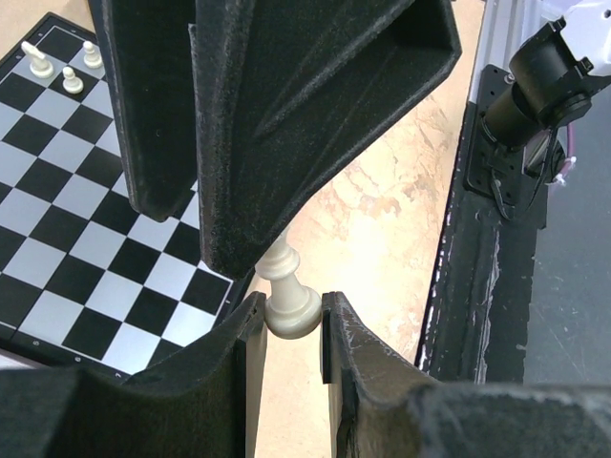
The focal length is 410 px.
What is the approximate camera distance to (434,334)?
398 millimetres

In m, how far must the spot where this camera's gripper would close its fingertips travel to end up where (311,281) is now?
0.243

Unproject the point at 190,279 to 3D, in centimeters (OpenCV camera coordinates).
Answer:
(-9.6, 4.2, 34.8)

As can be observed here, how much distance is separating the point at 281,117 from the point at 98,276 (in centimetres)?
29.6

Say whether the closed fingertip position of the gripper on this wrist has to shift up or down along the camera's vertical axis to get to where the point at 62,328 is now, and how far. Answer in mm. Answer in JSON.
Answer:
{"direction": "down", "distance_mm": 49}

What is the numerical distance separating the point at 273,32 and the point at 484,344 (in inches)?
15.84

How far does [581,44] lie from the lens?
35.7 centimetres

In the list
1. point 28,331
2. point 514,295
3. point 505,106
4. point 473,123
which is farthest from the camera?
point 473,123

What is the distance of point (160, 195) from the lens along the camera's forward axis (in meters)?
0.122

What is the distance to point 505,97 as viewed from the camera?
458 mm

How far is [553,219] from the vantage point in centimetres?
47.9

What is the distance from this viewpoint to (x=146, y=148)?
0.371ft

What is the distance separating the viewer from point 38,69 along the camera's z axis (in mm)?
372

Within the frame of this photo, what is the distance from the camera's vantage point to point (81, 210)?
1.134 feet

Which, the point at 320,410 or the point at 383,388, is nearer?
the point at 383,388

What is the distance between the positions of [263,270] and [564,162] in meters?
0.530

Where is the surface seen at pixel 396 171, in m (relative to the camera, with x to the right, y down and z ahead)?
(0.103, -0.065, 0.458)

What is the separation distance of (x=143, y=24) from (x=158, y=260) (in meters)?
0.271

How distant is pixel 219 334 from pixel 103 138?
0.331 m

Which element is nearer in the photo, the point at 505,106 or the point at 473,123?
the point at 505,106

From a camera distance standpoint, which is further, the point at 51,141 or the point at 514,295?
the point at 514,295

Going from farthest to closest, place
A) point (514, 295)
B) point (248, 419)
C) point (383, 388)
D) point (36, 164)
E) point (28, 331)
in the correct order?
point (514, 295) > point (36, 164) > point (28, 331) > point (248, 419) > point (383, 388)

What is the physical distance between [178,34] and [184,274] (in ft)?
0.871

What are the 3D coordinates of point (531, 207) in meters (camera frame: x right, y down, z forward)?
(0.268, -0.025, 0.475)

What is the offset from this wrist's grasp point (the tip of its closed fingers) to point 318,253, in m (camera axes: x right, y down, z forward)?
(0.015, -0.003, 0.254)

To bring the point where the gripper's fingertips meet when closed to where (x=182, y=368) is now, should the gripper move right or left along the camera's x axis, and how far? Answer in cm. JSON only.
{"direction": "left", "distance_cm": 2.2}

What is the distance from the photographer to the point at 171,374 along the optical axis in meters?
0.075
